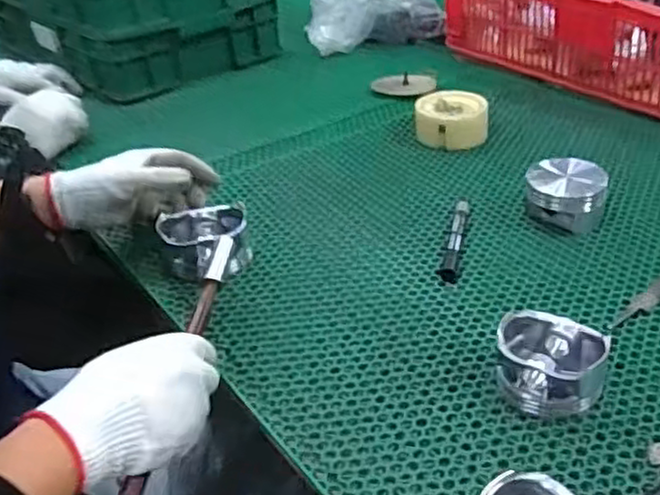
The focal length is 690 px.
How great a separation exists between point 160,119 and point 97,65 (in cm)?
14.6

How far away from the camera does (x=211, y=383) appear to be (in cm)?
54.0

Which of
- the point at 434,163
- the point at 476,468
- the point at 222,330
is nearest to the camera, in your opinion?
the point at 476,468

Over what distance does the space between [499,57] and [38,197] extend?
0.730 m

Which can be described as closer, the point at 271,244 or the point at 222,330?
the point at 222,330

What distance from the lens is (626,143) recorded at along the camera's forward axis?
88.5 cm

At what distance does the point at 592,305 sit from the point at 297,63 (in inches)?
30.43

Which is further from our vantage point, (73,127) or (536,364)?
(73,127)

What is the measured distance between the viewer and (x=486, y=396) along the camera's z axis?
0.542m

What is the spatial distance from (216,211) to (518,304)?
1.081ft

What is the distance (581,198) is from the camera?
70.9 cm

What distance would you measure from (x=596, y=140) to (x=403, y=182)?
10.95 inches

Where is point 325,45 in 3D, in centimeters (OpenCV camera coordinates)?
(0.0, -33.9, 122.5)

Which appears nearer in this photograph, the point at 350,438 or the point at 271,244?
the point at 350,438

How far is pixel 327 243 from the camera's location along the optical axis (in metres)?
0.757

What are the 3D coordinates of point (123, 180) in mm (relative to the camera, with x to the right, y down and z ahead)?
(-198, -63, 738)

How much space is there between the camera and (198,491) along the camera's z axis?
2.160 feet

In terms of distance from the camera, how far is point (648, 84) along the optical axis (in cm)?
91.6

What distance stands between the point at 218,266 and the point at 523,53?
677mm

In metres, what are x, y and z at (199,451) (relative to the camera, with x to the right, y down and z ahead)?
(-0.118, 0.191, 0.660)

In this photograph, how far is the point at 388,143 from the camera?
36.98 inches

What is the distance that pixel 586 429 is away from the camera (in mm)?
498

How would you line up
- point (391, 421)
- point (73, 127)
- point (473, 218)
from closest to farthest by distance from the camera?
point (391, 421)
point (473, 218)
point (73, 127)
